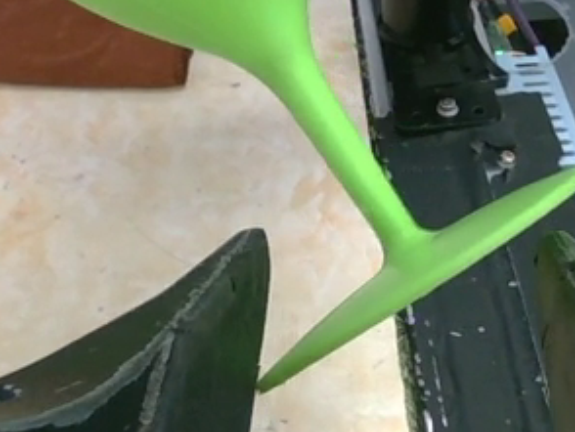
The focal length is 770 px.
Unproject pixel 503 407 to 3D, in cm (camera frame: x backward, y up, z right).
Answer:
(-36.4, -9.2, 10.4)

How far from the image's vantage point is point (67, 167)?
490 millimetres

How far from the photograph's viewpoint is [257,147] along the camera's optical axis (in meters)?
0.485

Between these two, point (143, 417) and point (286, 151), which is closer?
point (143, 417)

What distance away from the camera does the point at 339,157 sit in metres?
0.146

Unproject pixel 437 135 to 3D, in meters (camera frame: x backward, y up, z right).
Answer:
(-0.472, 0.050, 0.094)

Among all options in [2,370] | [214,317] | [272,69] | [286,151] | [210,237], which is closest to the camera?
[214,317]

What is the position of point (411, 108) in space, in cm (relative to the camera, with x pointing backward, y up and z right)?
(-47.9, 6.8, 7.9)

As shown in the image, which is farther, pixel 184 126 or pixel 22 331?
pixel 184 126

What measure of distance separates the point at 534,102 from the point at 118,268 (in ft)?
0.903

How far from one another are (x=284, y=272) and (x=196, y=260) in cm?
5.0

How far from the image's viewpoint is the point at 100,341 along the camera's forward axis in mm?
100

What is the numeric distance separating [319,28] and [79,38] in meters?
0.167

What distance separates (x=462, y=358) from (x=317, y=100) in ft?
0.874

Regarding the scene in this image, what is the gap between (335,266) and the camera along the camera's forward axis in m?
0.425

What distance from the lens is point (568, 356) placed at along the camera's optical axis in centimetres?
11.6

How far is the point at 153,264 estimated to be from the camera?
1.439 feet

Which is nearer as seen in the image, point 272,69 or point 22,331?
point 272,69

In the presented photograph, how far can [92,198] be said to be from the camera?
472 millimetres

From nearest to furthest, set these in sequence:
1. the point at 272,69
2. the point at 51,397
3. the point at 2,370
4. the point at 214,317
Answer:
1. the point at 51,397
2. the point at 214,317
3. the point at 272,69
4. the point at 2,370

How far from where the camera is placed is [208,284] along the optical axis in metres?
0.118

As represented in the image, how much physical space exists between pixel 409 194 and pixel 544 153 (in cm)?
8.9

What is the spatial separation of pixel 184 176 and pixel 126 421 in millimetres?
402
